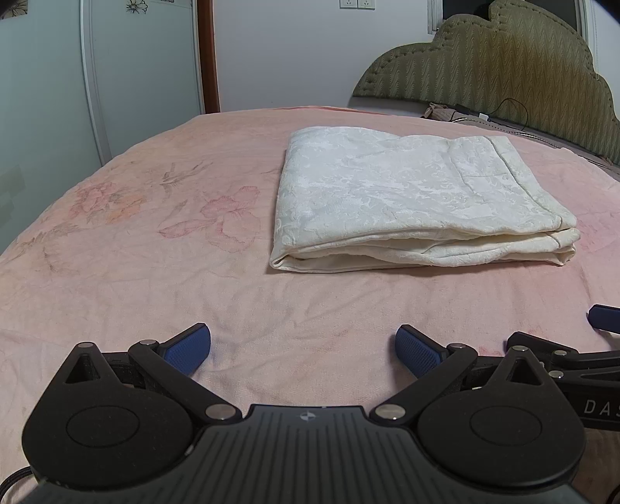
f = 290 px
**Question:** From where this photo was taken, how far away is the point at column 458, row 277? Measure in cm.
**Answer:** Around 17.0 cm

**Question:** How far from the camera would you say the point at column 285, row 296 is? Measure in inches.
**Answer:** Around 6.3 in

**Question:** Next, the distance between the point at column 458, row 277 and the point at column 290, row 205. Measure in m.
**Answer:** Around 0.122 m

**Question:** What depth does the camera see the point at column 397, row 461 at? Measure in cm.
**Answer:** Around 4.4 cm

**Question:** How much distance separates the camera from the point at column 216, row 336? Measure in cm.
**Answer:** Around 13.8 cm

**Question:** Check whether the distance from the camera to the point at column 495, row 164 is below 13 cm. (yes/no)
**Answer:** No

